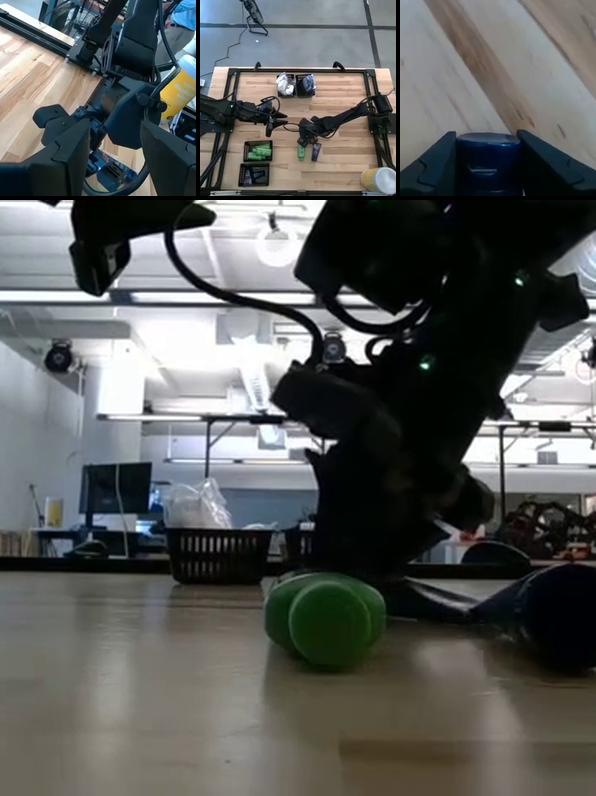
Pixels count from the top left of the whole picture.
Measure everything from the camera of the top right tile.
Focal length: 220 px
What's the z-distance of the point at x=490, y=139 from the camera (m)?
I'd say 0.091 m.

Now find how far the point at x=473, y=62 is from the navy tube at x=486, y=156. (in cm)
Close to 5.8 cm.

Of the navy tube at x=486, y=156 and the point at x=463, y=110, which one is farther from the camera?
The point at x=463, y=110 is the more distant one.

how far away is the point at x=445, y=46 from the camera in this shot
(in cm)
12.4 cm, roughly.

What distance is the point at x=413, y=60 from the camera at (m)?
0.124 m, roughly.

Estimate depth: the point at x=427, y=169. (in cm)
That's 6.4 cm.

